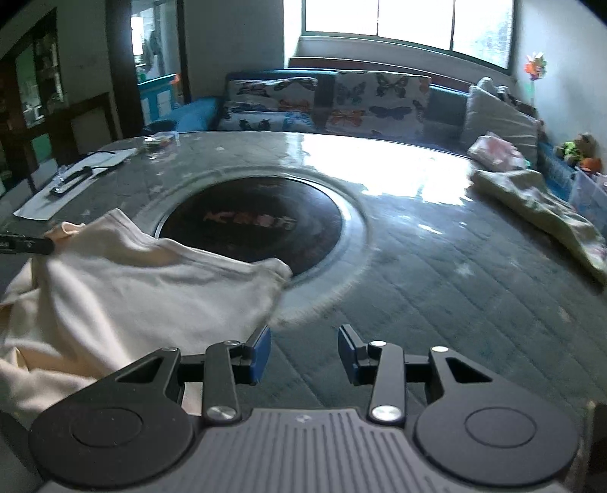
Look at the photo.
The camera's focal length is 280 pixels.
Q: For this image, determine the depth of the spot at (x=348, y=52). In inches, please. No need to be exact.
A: approximately 75 in
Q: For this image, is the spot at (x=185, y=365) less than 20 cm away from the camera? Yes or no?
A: yes
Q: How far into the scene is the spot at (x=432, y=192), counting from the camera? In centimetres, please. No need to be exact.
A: approximately 39 cm
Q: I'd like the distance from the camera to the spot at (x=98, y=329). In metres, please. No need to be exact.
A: approximately 0.20 m
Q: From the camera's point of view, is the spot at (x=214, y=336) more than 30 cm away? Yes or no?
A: no
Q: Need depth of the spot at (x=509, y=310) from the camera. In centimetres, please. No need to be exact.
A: approximately 23 cm
